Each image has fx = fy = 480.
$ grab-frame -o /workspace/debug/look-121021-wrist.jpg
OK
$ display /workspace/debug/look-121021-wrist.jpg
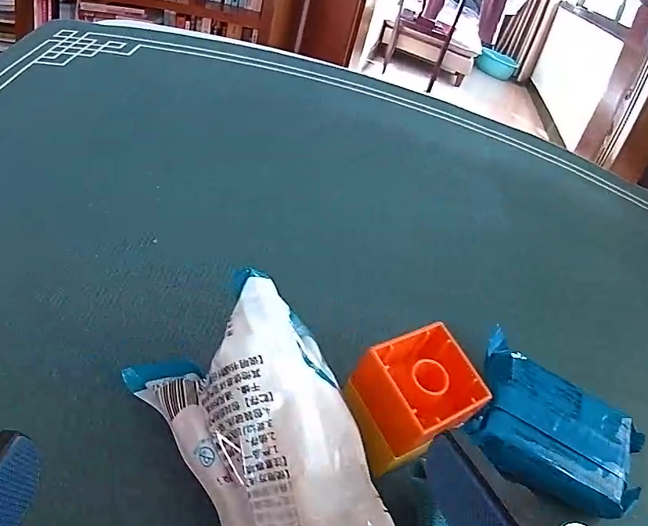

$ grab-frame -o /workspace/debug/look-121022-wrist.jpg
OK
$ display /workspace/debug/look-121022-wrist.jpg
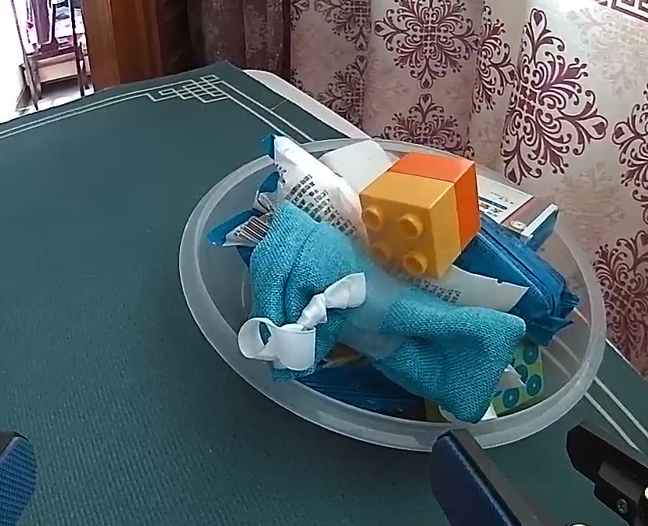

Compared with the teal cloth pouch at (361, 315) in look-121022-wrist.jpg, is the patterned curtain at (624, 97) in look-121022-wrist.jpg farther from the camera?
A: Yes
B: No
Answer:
A
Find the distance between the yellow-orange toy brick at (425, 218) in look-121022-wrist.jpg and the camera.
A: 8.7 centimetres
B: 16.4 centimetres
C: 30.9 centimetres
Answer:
B
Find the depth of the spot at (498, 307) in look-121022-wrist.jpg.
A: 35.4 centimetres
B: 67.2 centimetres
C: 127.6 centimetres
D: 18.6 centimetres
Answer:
D
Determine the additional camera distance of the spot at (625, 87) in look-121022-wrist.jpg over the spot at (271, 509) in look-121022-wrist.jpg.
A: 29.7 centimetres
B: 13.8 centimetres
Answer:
B
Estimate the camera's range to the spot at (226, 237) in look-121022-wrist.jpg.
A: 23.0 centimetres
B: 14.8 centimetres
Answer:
A
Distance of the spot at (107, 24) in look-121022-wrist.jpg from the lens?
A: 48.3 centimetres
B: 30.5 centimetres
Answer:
A
